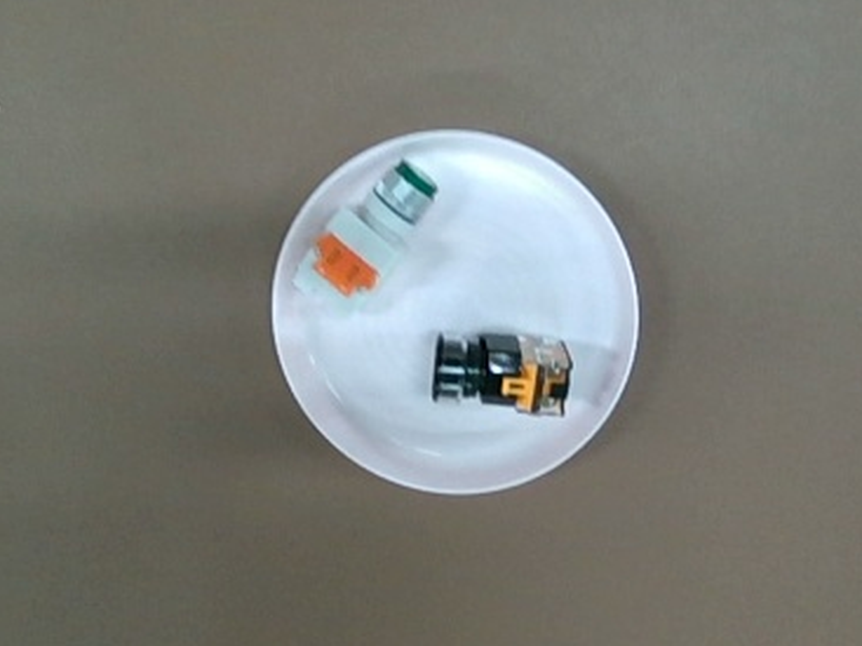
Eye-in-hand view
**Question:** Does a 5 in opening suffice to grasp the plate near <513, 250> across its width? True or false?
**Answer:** false

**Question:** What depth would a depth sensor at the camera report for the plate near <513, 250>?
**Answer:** 18.2 in

